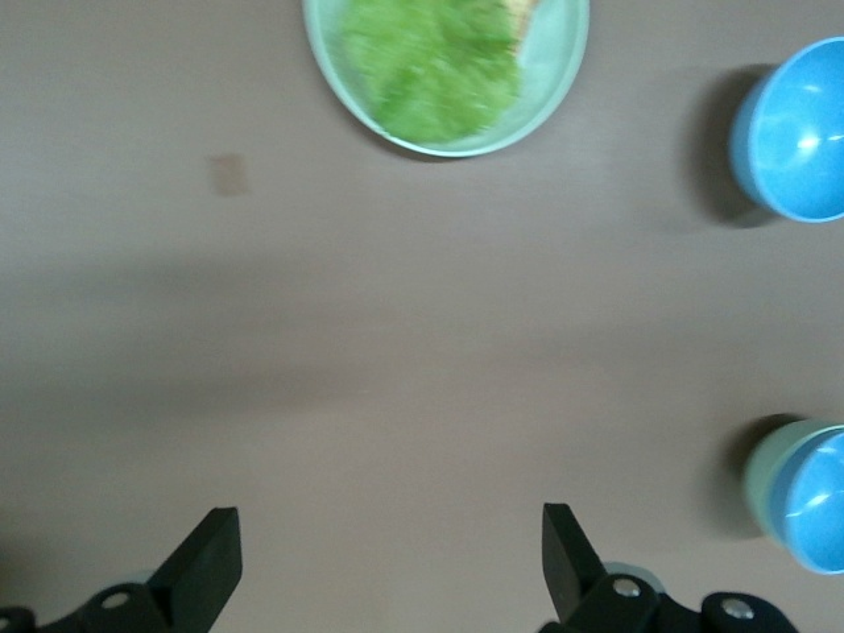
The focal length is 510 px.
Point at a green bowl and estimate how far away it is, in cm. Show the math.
Position in the image: (758, 487)
Endpoints: (753, 516), (808, 419)
Size in the image = sqrt((808 - 753)**2 + (516 - 419)**2) = 112 px
Physical size ~ 10.5 cm
Distance = focal length * physical size / size in the image = 510 * 10.5 / 112 = 47.8 cm
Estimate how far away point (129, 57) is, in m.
0.357
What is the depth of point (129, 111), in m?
0.365
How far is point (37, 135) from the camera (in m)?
0.359
